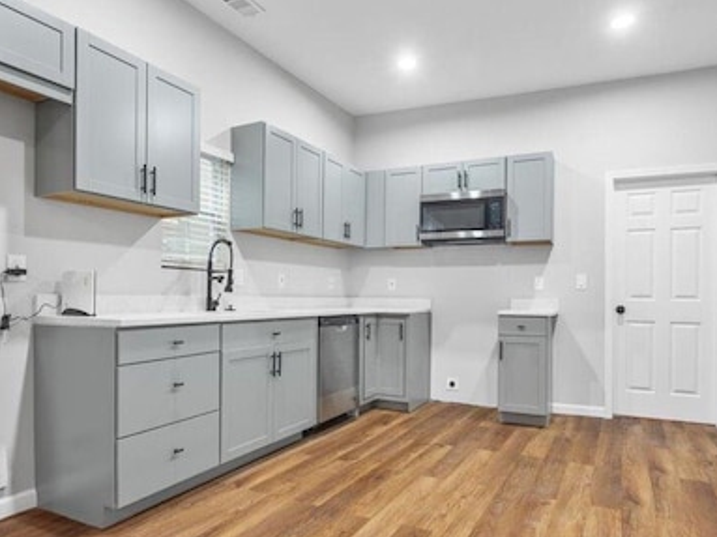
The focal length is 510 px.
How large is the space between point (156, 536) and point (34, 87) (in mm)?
2064

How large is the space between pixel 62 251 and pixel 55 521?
4.29 ft

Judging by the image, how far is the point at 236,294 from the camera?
3.86 meters

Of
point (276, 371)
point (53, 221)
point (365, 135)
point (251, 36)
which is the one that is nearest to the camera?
point (53, 221)

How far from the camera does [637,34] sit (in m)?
3.75

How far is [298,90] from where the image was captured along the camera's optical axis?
15.4ft

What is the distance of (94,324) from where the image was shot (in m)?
2.33

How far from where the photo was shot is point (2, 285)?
2429 mm

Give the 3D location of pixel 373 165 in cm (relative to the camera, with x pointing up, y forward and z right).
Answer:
(109, 551, 17)

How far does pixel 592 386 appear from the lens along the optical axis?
4.35 meters

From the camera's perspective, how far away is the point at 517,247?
15.5 feet

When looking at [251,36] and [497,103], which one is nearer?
[251,36]

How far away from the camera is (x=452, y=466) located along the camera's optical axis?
3.06m

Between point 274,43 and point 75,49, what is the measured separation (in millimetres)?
1848

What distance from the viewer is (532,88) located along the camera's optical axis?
15.6ft

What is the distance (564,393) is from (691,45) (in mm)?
2951

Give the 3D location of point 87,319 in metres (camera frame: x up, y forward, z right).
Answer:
(-0.24, 2.36, -1.24)

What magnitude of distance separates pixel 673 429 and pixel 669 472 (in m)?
1.17

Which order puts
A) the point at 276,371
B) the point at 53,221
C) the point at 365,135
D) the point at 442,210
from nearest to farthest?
1. the point at 53,221
2. the point at 276,371
3. the point at 442,210
4. the point at 365,135

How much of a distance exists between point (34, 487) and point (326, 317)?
2023 mm

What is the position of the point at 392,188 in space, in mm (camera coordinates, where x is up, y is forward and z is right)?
(773, 5007, 337)

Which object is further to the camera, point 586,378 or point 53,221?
point 586,378

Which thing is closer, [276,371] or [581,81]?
[276,371]
